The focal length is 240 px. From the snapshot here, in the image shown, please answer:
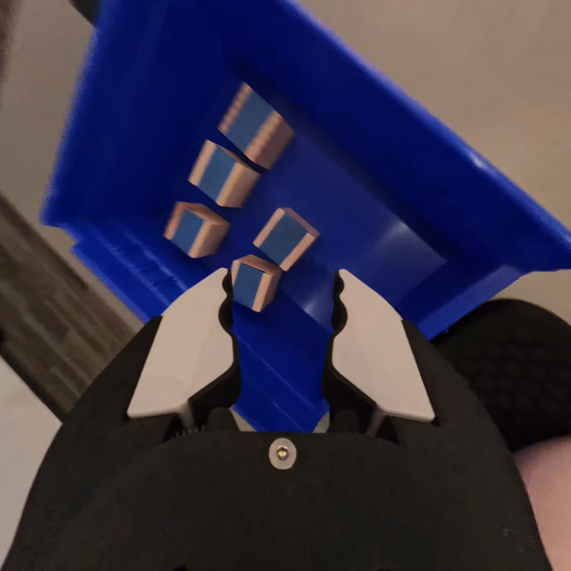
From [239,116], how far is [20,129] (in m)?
0.34

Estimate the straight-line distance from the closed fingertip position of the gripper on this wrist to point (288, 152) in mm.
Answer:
139

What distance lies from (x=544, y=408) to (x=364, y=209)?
22.3 cm

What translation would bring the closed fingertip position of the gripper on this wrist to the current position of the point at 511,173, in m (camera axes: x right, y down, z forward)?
(0.171, -0.077, 0.036)

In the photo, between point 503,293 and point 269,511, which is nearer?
point 269,511

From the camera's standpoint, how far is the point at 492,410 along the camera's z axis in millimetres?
212

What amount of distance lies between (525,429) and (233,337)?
0.28m

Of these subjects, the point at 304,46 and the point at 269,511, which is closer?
the point at 269,511

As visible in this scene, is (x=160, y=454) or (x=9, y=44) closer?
(x=160, y=454)

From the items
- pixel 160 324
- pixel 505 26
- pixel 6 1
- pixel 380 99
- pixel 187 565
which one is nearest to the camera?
pixel 187 565

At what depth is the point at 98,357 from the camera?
157.0cm

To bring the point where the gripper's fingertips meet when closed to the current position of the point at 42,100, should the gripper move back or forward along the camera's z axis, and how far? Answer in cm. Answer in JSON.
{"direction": "forward", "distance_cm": 14.4}

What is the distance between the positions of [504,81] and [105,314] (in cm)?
179.9

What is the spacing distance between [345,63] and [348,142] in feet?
0.27

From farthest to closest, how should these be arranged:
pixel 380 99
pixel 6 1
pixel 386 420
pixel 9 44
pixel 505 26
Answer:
pixel 6 1, pixel 9 44, pixel 505 26, pixel 380 99, pixel 386 420

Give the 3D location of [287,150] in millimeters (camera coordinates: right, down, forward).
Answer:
(2, -125, 221)

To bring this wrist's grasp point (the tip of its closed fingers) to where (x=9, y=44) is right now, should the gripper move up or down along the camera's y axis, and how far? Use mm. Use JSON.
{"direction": "up", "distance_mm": 276}

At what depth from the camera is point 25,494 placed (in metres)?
1.52

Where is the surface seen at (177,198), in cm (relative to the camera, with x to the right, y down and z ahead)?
(-12.0, -9.6, 26.6)

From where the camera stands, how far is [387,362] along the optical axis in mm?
75

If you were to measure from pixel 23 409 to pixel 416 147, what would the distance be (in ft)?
9.06

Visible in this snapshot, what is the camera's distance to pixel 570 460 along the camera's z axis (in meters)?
0.19

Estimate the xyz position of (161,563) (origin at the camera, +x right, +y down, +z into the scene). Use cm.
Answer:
(-1.9, 4.3, 3.7)

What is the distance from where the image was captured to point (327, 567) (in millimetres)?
37

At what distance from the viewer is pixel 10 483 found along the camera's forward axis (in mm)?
1511

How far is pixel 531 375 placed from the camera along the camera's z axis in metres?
0.20

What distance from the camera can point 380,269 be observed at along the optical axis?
22.3cm
